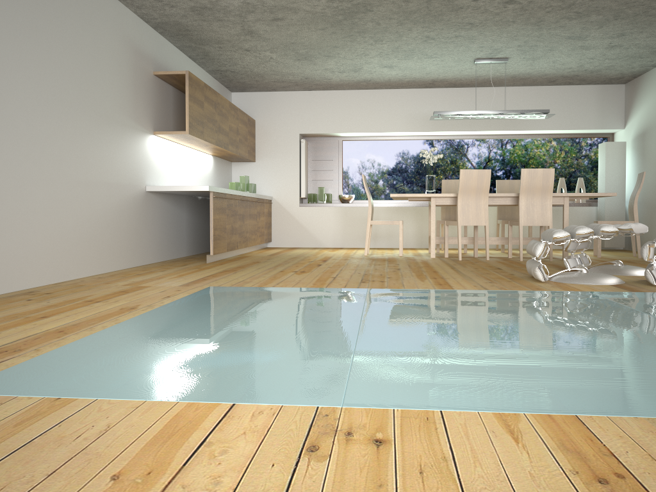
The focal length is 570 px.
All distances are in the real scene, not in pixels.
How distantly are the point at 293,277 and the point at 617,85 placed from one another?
6494 millimetres

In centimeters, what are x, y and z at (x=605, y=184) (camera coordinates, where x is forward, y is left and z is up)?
(806, -394, 63)

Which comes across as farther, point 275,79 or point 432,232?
point 275,79

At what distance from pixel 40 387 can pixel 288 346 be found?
85 cm

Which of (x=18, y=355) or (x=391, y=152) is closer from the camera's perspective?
(x=18, y=355)

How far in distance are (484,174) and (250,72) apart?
3476 mm

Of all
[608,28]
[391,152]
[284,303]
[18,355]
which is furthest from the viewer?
[391,152]

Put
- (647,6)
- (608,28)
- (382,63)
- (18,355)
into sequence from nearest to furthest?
(18,355)
(647,6)
(608,28)
(382,63)

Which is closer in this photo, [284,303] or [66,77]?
[284,303]

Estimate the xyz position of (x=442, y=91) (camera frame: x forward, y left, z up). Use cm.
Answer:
(867, -175, 210)

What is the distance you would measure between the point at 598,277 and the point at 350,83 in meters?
5.17

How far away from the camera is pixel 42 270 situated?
4.02m

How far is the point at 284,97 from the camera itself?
351 inches

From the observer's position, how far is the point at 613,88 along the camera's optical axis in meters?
8.42

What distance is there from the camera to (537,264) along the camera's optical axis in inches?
168

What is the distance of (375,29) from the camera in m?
5.96

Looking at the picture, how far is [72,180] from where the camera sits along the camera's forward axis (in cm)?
440

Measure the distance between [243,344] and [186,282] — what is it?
7.04 feet

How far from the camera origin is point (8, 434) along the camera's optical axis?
1.29m

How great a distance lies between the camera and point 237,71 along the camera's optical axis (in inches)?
302

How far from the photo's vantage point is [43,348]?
6.98 ft

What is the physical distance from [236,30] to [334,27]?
1.04 meters

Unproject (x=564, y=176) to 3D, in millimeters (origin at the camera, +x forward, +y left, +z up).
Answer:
(8935, -3714, 826)
